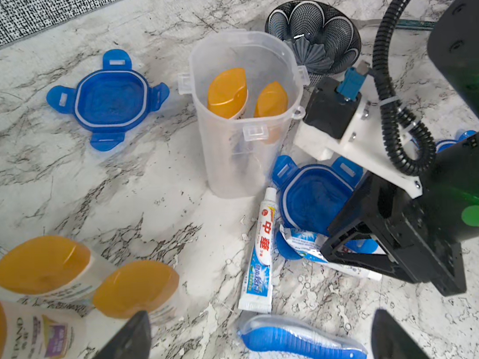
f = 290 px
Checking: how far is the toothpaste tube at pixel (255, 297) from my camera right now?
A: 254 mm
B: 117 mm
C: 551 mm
A
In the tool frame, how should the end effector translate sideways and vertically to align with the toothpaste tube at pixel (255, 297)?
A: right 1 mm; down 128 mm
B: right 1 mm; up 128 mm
A
